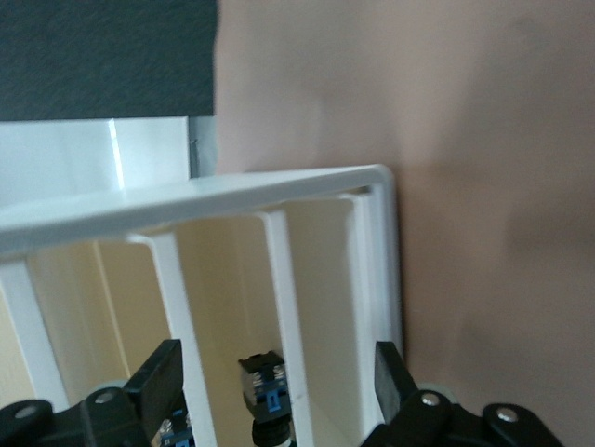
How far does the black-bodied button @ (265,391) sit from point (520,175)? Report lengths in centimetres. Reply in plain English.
Measured point to point, point (520,175) and the black-bodied button @ (265,391) are 21.1 cm apart.

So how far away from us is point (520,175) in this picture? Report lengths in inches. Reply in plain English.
Relative to the camera, point (520,175) sits at a depth of 7.0 in.

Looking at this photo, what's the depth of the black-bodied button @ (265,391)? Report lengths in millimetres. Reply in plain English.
The black-bodied button @ (265,391) is at a depth of 257 mm.

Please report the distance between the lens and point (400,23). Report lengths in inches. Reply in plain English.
Relative to the camera, point (400,23) sits at a depth of 9.0 in.

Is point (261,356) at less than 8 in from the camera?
no

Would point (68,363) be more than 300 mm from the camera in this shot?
no

